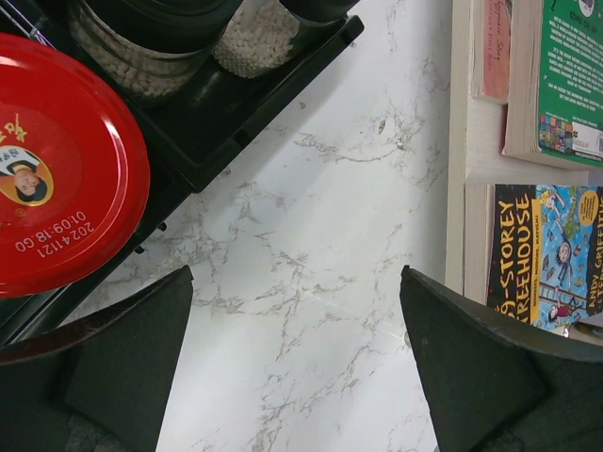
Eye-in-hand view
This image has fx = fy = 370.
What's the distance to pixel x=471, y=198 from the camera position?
0.279 metres
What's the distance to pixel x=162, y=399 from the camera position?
0.118 metres
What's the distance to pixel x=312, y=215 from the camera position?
0.295 metres
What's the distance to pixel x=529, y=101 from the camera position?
0.280 metres
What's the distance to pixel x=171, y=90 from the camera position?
0.199 metres
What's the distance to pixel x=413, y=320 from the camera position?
0.131 metres
